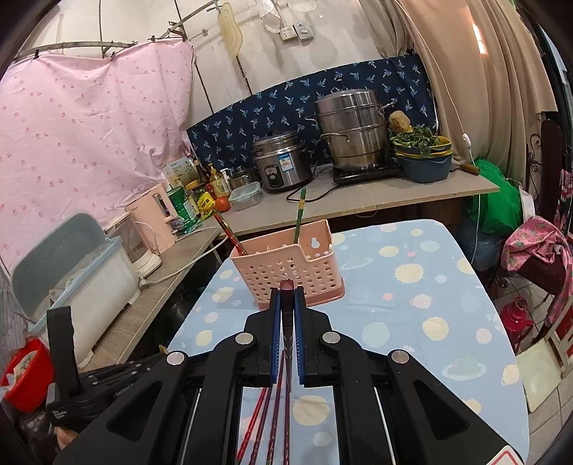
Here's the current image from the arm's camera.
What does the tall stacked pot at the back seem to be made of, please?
Shiny metal, likely steel
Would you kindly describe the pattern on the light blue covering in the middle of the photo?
It has pale, cream-coloured dots scattered over a light blue background.
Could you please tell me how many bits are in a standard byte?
Eight bits
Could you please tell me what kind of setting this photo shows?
A cooking or kitchen area
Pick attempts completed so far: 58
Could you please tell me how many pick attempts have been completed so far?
58 pick attempts
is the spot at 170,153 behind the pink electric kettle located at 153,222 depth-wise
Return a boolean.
True
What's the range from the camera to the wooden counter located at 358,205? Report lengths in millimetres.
671
